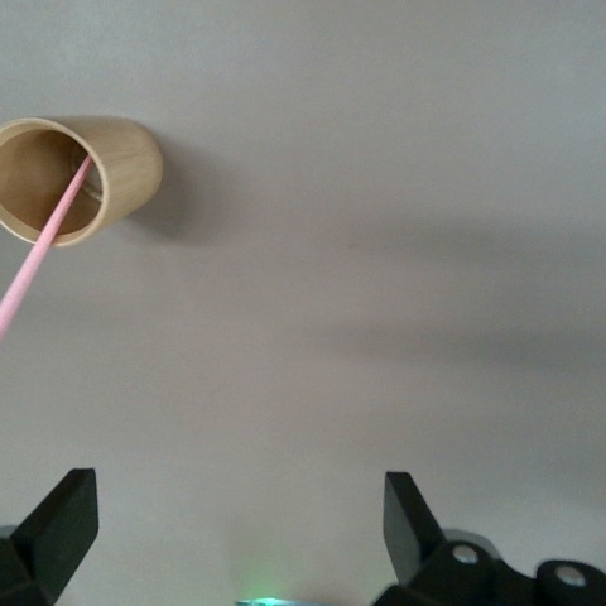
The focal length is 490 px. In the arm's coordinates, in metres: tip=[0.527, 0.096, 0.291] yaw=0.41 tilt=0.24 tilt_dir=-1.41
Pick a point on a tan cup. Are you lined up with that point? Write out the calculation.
Tan cup: pixel (105, 172)
Spot straight below the gripper: (281, 260)
Error right in the picture ≈ -0.105 m
Error up in the picture ≈ 0.088 m
Picture right, in the arm's axes = (cos(yaw), sin(yaw)) = (cos(0.41), sin(0.41)) = (0.917, 0.399)
Picture up, in the arm's axes = (-sin(yaw), cos(yaw)) = (-0.399, 0.917)
Move = error right × picture right + error up × picture up = -0.105 × (0.917, 0.399) + 0.088 × (-0.399, 0.917) = (-0.131, 0.039) m
Target = tip + move = (0.527, 0.096) + (-0.131, 0.039) = (0.396, 0.135) m
Length of the move = √((-0.131)² + 0.039²) = 0.137 m
Lined up (within 0.02 m)? 0.137 ≥ 0.02, so no
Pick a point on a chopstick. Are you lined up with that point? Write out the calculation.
Chopstick: pixel (29, 272)
Spot straight below the gripper: (281, 260)
Error right in the picture ≈ -0.145 m
Error up in the picture ≈ 0.033 m, after correcting for the viewing angle (in raw pixels, the point is below the landing spot)
Picture right, in the arm's axes = (cos(yaw), sin(yaw)) = (cos(0.41), sin(0.41)) = (0.917, 0.399)
Picture up, in the arm's axes = (-sin(yaw), cos(yaw)) = (-0.399, 0.917)
Move = error right × picture right + error up × picture up = -0.145 × (0.917, 0.399) + 0.033 × (-0.399, 0.917) = (-0.146, -0.028) m
Target = tip + move = (0.527, 0.096) + (-0.146, -0.028) = (0.381, 0.068) m
Length of the move = √((-0.146)² + (-0.028)²) = 0.149 m
Lined up (within 0.02 m)? 0.149 ≥ 0.02, so no
